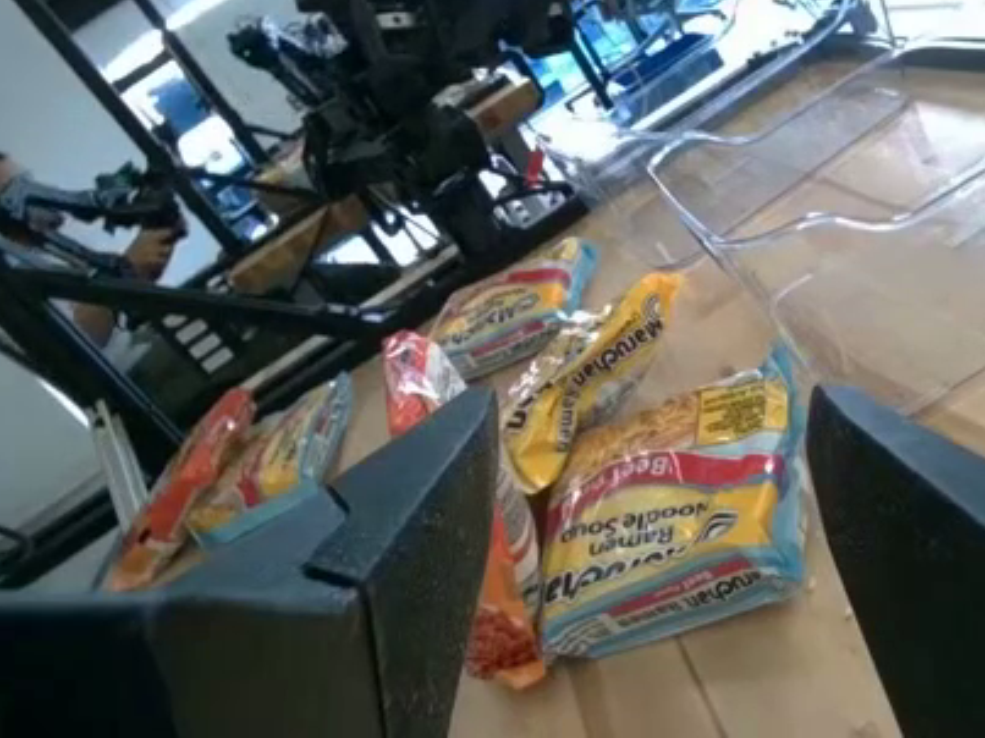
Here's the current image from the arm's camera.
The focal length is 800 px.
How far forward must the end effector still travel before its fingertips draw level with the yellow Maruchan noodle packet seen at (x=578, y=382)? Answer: 238 millimeters.
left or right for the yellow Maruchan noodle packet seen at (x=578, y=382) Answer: Left.
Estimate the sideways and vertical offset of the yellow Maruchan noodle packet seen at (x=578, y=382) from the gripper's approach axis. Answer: Left: 19 millimeters and down: 112 millimeters.
